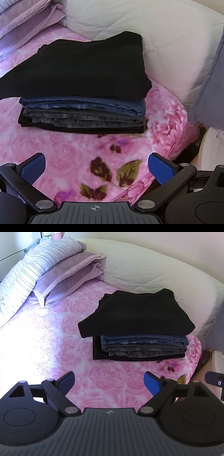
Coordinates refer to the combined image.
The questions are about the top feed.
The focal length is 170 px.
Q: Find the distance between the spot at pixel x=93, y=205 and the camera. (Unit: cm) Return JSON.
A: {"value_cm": 5.7}
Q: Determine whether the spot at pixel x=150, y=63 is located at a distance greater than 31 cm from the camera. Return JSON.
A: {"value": true}
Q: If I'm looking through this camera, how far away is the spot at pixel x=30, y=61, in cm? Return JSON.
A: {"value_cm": 39.6}
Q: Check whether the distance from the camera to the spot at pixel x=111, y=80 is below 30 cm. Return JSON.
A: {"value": false}
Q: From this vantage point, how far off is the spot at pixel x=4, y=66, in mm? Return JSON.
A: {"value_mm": 634}
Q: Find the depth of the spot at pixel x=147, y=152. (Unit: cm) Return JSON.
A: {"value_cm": 42.4}
